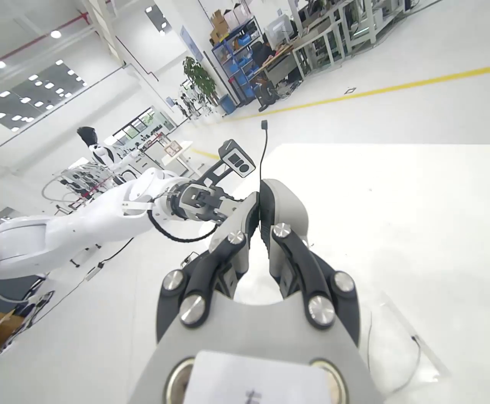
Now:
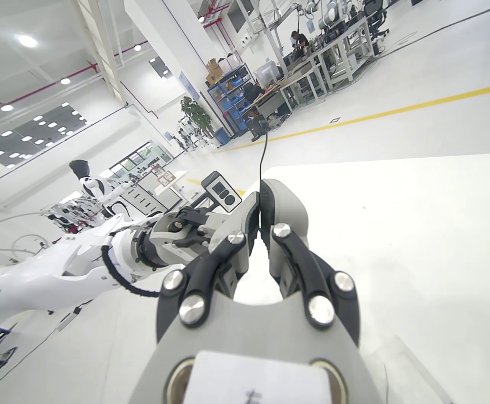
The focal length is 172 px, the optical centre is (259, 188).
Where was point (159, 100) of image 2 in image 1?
[159, 60]
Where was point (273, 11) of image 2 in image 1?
out of view
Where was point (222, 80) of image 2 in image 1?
[228, 37]
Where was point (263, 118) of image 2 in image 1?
[272, 85]
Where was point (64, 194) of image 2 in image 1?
[72, 159]
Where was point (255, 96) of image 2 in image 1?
[264, 59]
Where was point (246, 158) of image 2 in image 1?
[253, 130]
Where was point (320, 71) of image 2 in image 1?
[340, 30]
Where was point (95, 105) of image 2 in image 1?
[90, 64]
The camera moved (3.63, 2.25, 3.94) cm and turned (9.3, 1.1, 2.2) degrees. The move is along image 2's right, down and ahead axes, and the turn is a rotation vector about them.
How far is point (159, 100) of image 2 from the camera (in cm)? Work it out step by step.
In image 1: (159, 60)
Lens distortion: small
With the camera's turn undone = (159, 60) rotated by (-9.3, -1.1, -2.2) degrees = (160, 101)
Shift in x = 160 - 159 = 1 px, too small to triangulate
Estimated depth: about 623.8 cm
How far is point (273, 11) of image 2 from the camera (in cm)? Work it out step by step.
In image 1: out of view, so can't triangulate
Estimated depth: about 353.3 cm
